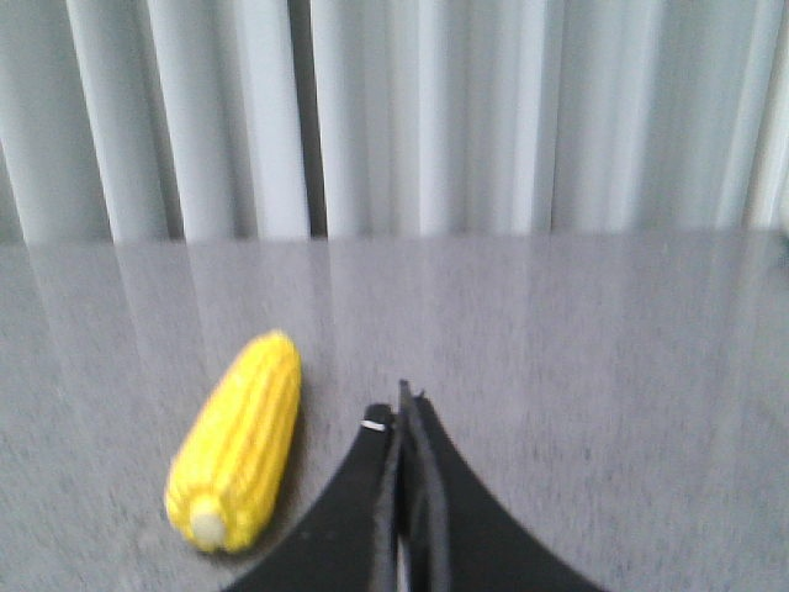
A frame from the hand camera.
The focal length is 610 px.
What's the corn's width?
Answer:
The corn: about 5.2 centimeters.
